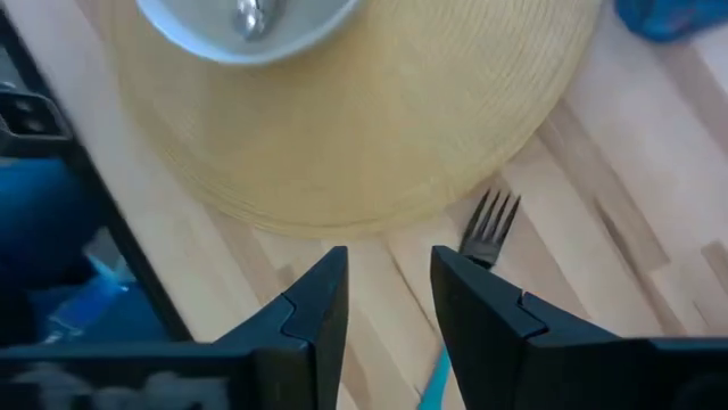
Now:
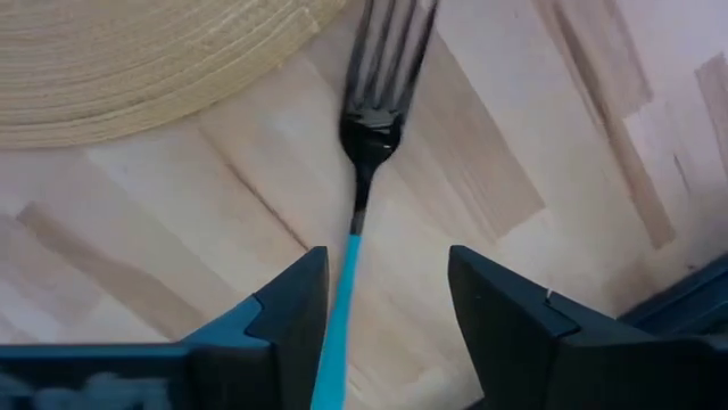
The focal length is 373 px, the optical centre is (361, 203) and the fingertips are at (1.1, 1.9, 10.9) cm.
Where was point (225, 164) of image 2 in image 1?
[392, 261]
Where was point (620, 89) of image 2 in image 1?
[644, 253]
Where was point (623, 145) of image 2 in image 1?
[651, 290]
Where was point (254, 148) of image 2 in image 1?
[409, 255]
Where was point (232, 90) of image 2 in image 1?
[404, 224]
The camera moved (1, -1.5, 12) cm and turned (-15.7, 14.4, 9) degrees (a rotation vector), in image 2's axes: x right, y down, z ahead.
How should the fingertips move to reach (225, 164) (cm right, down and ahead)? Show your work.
Same point in image 1: (392, 261)
Lens distortion: small
Corrected for the turn = (392, 261) rotated by (15.7, -14.4, -9) degrees = (298, 160)
Disparity in x = 298 - 225 = 73 px
Pixels from centre = 298 - 361 = -63 px
Depth = (focal length * move right - pixels from centre * move ahead) / disparity = (373 * 1 - (-63) * 12) / 73 = (373 - (-756)) / 73 = 1129 / 73 = 15.5 cm
Right of the camera = (x - centre x) * depth / focal length = (225 - 361) * 15.5 / 373 = -5.7 cm
Down from the camera = (y - centre y) * depth / focal length = (164 - 203) * 15.5 / 373 = -1.6 cm
Offset = (right, down, depth) - fingertips = (-5.7, -1.6, 15.5) - (1.1, 1.9, 10.9) = (-6.8, -3.5, 4.6) cm
Between the fingers? no
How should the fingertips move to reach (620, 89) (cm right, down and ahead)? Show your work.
Same point in image 1: (644, 253)
Lens distortion: small
Corrected for the turn = (644, 253) rotated by (15.7, -14.4, -9) degrees = (517, 117)
Disparity in x = 517 - 620 = -103 px
Pixels from centre = 517 - 361 = 156 px
Depth = (focal length * move right - pixels from centre * move ahead) / disparity = (373 * 1 - 156 * 12) / (-103) = (373 - 1872) / (-103) = -1499 / (-103) = 14.6 cm
Right of the camera ≈ 10.3 cm
Down from the camera ≈ -4.5 cm
Offset = (right, down, depth) - fingertips = (10.3, -4.5, 14.6) - (1.1, 1.9, 10.9) = (9.2, -6.4, 3.7) cm
Between the fingers? no
